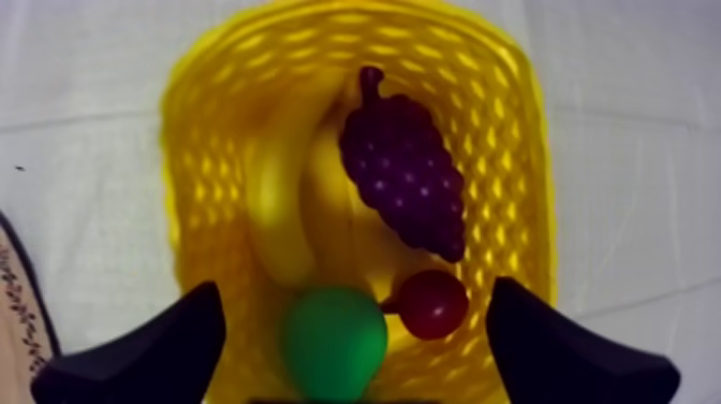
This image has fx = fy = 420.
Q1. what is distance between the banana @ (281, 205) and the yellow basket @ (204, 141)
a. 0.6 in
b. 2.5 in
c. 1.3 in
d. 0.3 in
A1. b

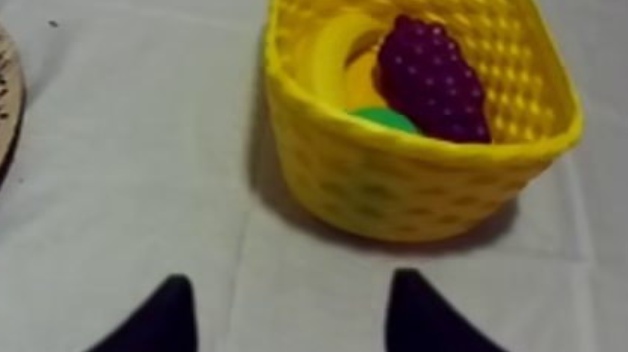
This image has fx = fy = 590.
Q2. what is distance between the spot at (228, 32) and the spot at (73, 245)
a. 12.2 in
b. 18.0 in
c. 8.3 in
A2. c

